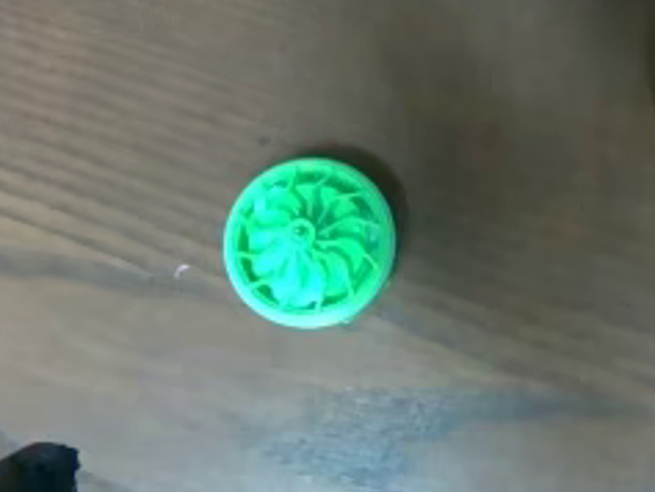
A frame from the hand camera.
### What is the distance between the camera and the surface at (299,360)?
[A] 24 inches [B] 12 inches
B

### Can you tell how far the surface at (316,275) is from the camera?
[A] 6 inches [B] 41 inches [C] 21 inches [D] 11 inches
D

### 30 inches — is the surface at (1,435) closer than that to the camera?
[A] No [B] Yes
B

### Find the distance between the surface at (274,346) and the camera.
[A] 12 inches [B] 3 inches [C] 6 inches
A

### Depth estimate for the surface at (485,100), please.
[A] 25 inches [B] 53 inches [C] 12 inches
C

